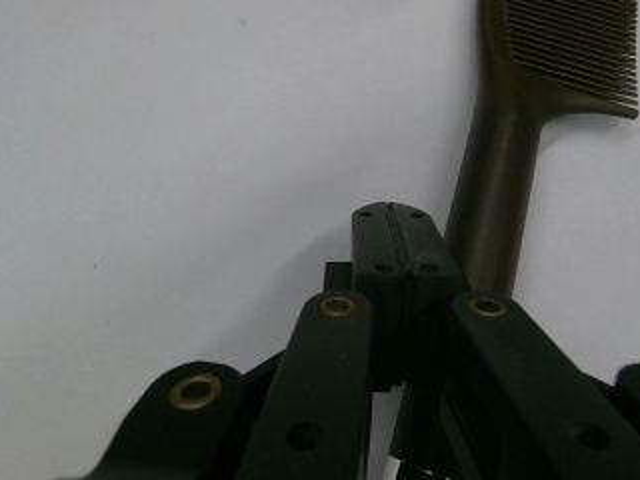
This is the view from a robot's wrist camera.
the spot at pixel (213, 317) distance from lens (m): 0.110
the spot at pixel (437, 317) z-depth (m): 0.077
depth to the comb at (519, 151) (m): 0.099
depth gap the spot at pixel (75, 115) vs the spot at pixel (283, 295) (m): 0.024
